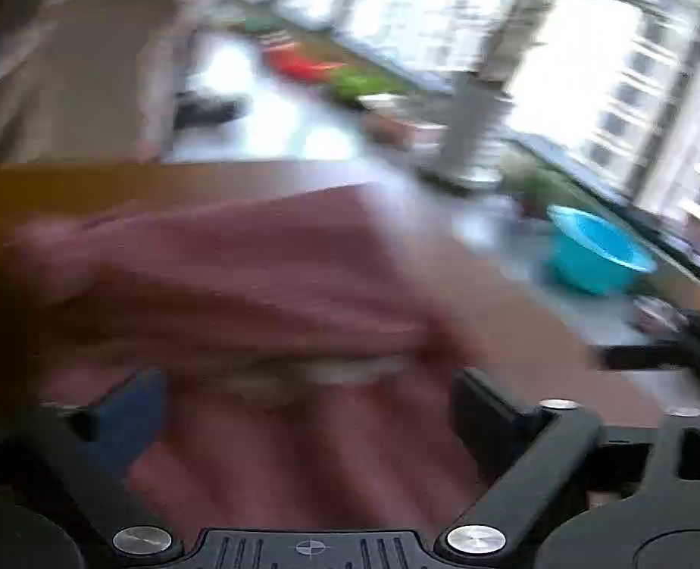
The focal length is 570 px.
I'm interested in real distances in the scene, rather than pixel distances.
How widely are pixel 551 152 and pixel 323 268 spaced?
208.4 cm

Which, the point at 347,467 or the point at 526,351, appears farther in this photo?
the point at 526,351

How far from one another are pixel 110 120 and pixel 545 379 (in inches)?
34.67

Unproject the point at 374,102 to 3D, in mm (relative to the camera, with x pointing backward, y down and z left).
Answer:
(-2481, -816, -118)

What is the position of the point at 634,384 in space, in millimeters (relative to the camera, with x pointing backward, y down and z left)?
(-452, 91, -251)

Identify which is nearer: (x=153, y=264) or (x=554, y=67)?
(x=153, y=264)

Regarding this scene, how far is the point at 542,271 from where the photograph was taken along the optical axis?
6.149 feet

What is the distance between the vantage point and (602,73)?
197.8 centimetres

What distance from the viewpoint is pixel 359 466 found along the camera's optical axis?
0.272m

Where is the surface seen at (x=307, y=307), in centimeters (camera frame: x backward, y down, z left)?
(-32.2, 1.3, 2.4)

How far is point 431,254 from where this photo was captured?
0.518 m

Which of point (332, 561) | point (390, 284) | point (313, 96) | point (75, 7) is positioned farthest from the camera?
point (313, 96)

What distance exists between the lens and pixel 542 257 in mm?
1959

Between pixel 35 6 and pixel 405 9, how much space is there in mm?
2364

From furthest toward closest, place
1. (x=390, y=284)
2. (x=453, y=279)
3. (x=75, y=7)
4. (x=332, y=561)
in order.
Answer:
(x=75, y=7)
(x=453, y=279)
(x=390, y=284)
(x=332, y=561)

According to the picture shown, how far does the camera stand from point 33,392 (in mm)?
252

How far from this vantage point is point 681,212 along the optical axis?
192.9cm

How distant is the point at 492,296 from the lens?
493 millimetres

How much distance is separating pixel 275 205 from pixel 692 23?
6.658 feet

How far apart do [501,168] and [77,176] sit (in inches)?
80.48

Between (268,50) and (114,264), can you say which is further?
(268,50)

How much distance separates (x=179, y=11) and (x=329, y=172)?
1.835ft

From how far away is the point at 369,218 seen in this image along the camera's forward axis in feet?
1.334
